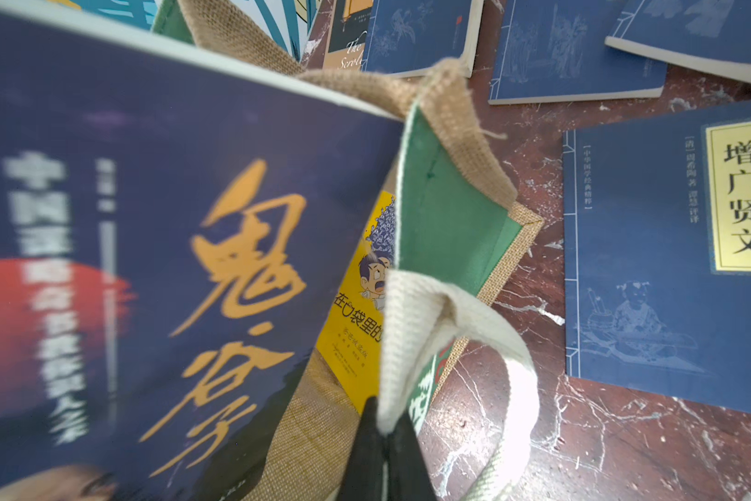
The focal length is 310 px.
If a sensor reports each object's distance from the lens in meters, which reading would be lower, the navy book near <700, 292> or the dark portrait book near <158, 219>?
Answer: the dark portrait book
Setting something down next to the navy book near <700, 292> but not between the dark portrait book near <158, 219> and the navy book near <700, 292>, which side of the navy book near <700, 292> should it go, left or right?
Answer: right
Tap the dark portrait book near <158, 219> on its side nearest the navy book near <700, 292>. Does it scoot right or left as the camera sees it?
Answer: left
